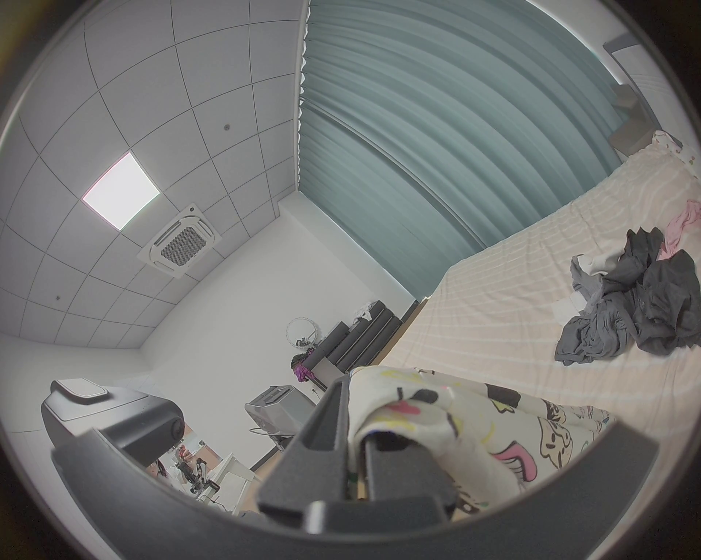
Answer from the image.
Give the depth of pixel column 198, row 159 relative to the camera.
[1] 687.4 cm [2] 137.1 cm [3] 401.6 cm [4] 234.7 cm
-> [2] 137.1 cm
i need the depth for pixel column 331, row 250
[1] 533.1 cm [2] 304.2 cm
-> [2] 304.2 cm
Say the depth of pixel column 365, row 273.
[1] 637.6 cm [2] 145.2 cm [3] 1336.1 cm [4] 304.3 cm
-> [4] 304.3 cm
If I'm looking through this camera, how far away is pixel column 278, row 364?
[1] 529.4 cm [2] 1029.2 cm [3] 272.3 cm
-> [3] 272.3 cm
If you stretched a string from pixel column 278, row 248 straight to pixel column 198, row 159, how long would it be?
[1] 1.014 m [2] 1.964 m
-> [2] 1.964 m
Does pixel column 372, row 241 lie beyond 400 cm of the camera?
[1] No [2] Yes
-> [1] No
